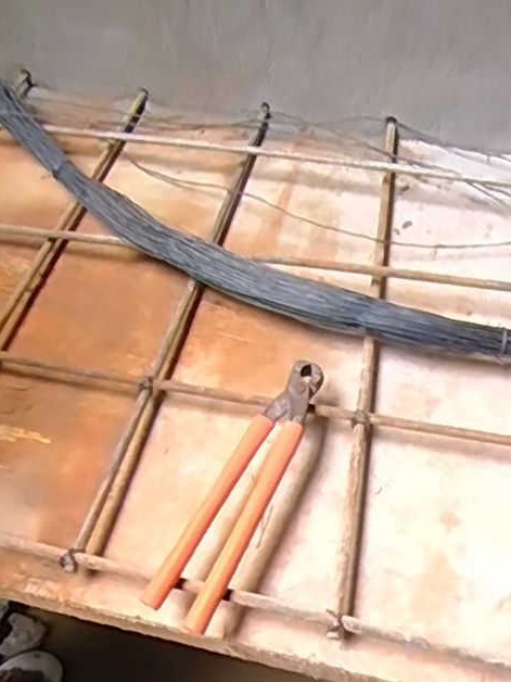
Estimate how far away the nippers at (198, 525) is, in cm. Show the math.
Edges: (307, 360), (158, 608)
True size ≈ 22.3 cm
Apparent size = √((307 - 158)² + (608 - 360)²) = 289 px
Focal length ≈ 650 px
Distance from the camera = focal length · true size / apparent size = 650 · 22.3 / 289 = 50.2 cm
